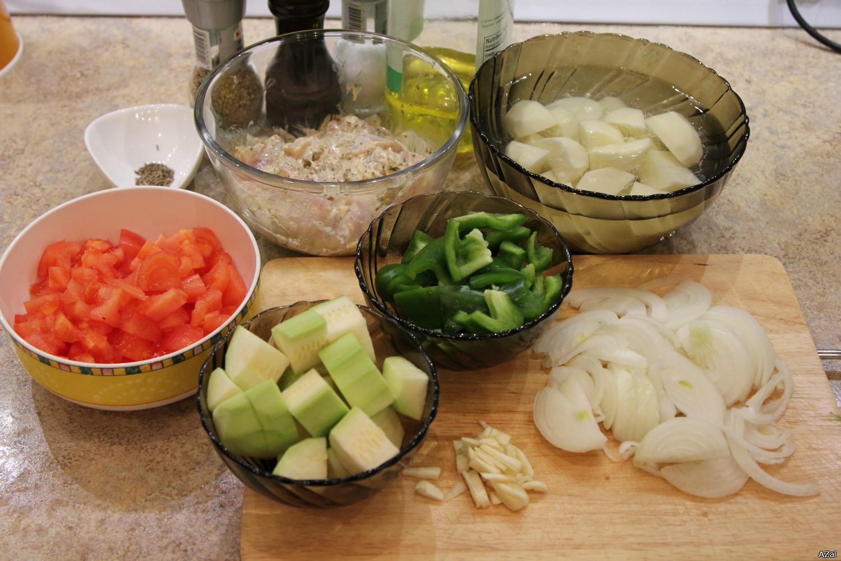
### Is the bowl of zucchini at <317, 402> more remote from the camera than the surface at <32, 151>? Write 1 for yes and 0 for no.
0

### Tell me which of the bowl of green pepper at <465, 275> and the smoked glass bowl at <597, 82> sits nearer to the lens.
the bowl of green pepper

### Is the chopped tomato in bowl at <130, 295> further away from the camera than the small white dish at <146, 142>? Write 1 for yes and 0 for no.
0

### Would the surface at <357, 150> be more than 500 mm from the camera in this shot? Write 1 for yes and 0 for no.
1

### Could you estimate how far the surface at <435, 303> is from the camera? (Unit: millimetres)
637 mm

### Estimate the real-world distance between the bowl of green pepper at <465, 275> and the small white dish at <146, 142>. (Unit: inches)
12.5 in

